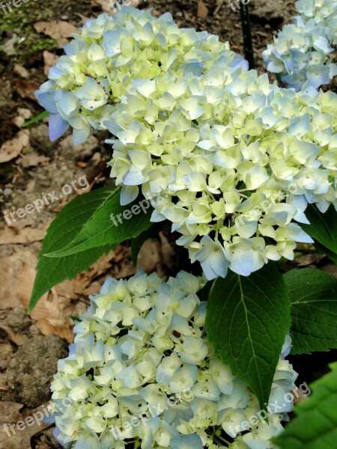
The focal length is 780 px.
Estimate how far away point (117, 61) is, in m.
0.560
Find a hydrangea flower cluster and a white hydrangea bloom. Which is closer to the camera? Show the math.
Hydrangea flower cluster: at (121, 66), depth ≈ 56.0 cm
White hydrangea bloom: at (156, 375), depth ≈ 50.5 cm
Comparison: 50.5 < 56.0
Answer: white hydrangea bloom
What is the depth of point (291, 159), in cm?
49.4
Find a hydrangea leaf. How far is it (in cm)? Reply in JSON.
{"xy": [249, 325], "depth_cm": 51.2}
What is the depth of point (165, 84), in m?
0.525
